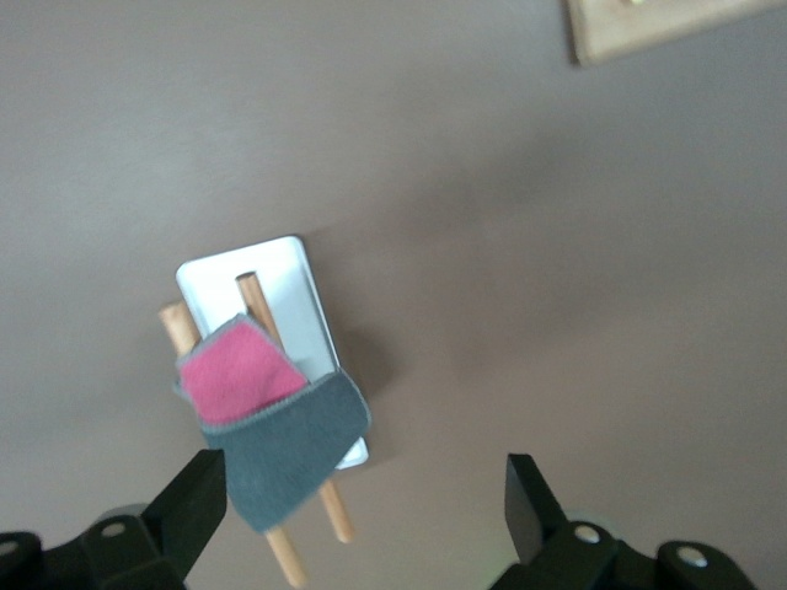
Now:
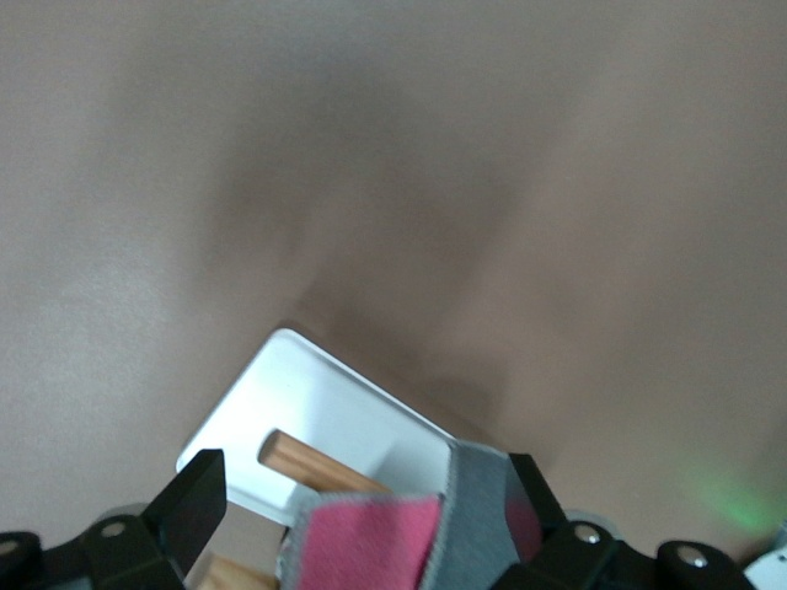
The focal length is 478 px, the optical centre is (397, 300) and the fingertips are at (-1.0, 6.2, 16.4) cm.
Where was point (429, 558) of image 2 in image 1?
[278, 402]
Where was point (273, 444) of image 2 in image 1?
[248, 275]
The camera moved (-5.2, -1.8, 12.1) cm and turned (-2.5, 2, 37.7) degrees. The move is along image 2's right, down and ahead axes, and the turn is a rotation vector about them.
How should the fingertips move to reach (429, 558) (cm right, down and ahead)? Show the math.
Same point in image 1: (278, 402)
Lens distortion: small
With the camera's turn undone = (278, 402) rotated by (2.5, -2, -37.7) degrees = (343, 439)
Shift in y = 439 - 558 = -119 px
Pixels from centre = 439 - 300 = 139 px
Depth = (focal length · move down - pixels from centre · move ahead) / shift = (478 · (-1.8) - 139 · 12.1) / (-119) = (-860.4 - 1681.9) / (-119) = -2542.3 / (-119) = 21.4 cm
Right of the camera = (x - centre x) · depth / focal length = (429 - 397) · 21.4 / 478 = 1.4 cm
Down from the camera = (y - centre y) · depth / focal length = (558 - 300) · 21.4 / 478 = 11.6 cm
Offset = (right, down, depth) - fingertips = (1.4, 11.6, 21.4) - (-1.0, 6.2, 16.4) = (2.4, 5.4, 5.0) cm
Between the fingers? no
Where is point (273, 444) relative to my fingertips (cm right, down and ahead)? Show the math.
Same point in image 1: (248, 275)
Lens distortion: small
With the camera's turn undone = (248, 275) rotated by (2.5, -2, -37.7) degrees = (240, 358)
Shift in y = 358 - 444 = -86 px
Pixels from centre = 358 - 300 = 58 px
Depth = (focal length · move down - pixels from centre · move ahead) / shift = (478 · (-1.8) - 58 · 12.1) / (-86) = (-860.4 - 701.8) / (-86) = -1562.2 / (-86) = 18.2 cm
Right of the camera = (x - centre x) · depth / focal length = (273 - 397) · 18.2 / 478 = -4.7 cm
Down from the camera = (y - centre y) · depth / focal length = (444 - 300) · 18.2 / 478 = 5.5 cm
Offset = (right, down, depth) - fingertips = (-4.7, 5.5, 18.2) - (-1.0, 6.2, 16.4) = (-3.7, -0.7, 1.8) cm
Between the fingers? no
